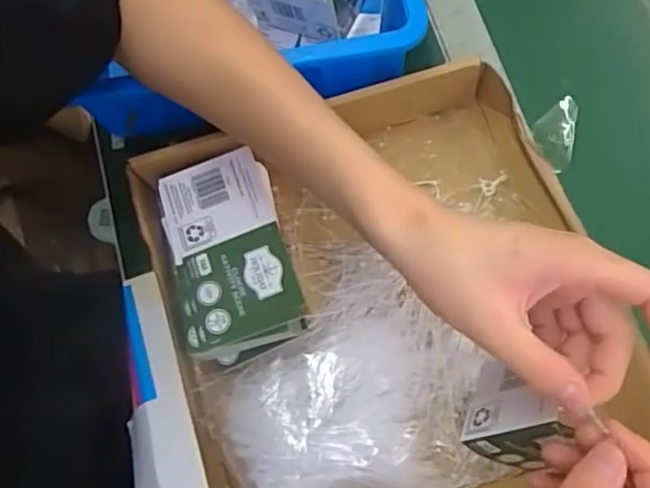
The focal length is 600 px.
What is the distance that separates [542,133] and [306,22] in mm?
210

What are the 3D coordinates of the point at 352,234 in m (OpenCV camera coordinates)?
(0.021, -0.007, 0.450)

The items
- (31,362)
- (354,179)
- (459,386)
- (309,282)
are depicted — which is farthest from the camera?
(31,362)

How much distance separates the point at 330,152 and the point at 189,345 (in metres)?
0.174

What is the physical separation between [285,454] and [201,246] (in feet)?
0.492

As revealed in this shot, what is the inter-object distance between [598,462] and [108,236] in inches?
39.34

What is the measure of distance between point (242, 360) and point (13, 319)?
0.984 feet

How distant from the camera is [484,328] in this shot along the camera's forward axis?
28.6 centimetres

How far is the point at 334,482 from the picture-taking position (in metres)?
0.388

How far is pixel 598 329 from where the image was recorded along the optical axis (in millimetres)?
290

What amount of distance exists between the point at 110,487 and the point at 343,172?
0.439 m

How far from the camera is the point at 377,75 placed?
426mm

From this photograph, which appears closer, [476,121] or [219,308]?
[219,308]

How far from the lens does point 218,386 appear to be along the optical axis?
0.429m

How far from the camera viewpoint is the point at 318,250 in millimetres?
454

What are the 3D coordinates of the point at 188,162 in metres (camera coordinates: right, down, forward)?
(-0.098, -0.059, 0.442)

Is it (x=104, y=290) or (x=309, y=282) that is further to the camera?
(x=104, y=290)

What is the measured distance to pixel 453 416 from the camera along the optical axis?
1.343ft

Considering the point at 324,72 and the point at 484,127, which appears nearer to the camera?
the point at 324,72

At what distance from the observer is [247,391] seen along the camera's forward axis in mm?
415

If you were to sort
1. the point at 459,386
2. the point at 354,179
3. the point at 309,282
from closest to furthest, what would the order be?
the point at 354,179, the point at 459,386, the point at 309,282

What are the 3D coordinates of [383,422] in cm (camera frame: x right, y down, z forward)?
(3.9, 11.9, 39.8)

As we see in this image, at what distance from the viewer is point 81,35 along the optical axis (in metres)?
0.347
